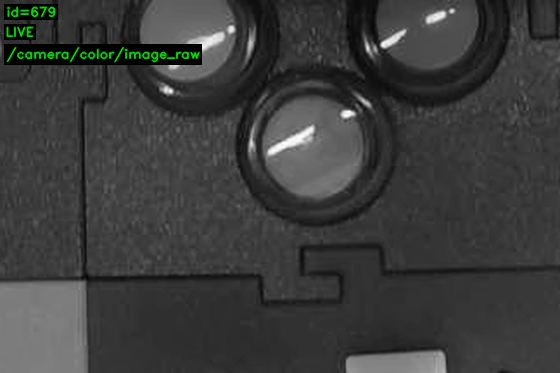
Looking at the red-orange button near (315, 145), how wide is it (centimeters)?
roughly 3.2 cm
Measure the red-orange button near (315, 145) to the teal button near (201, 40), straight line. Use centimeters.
~3.1 cm
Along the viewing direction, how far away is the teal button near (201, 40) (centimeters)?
14.9 cm or so.
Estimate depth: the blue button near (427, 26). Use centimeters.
14.5 cm.
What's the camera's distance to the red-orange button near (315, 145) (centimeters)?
The red-orange button near (315, 145) sits about 14.5 cm away.
